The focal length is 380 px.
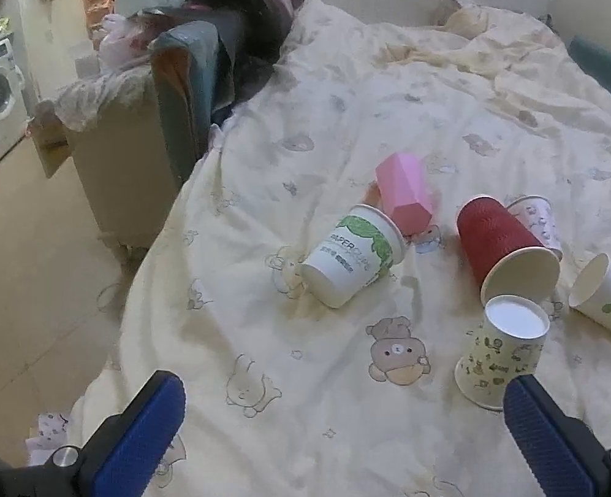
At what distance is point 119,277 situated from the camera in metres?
1.074

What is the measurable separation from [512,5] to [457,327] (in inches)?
71.65

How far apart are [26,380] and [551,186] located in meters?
1.303

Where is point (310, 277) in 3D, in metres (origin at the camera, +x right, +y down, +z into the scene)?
(0.004, 0.026, 0.333)

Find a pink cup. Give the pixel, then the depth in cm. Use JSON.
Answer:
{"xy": [403, 194], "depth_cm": 41.2}

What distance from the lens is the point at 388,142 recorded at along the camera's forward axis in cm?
58.9

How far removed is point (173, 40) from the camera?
18.79 inches

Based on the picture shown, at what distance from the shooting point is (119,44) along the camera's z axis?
0.743 m

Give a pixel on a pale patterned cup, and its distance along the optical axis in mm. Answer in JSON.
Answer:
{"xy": [539, 220], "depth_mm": 362}

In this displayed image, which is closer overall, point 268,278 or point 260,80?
point 268,278

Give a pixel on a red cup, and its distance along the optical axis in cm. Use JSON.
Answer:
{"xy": [506, 248], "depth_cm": 30.4}

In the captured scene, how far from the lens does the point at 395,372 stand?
0.287 m

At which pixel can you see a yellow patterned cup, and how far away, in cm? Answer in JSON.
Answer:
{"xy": [501, 353], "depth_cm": 23.3}

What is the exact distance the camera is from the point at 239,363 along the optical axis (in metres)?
0.264

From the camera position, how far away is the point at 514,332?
22.7cm

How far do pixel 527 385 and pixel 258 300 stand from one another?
0.875 ft

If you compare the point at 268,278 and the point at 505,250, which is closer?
the point at 505,250

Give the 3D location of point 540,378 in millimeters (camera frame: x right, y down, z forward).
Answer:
(207, 114, 273)

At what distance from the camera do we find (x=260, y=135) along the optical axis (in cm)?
52.8

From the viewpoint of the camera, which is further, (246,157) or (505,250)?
(246,157)

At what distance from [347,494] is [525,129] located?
77.0 centimetres
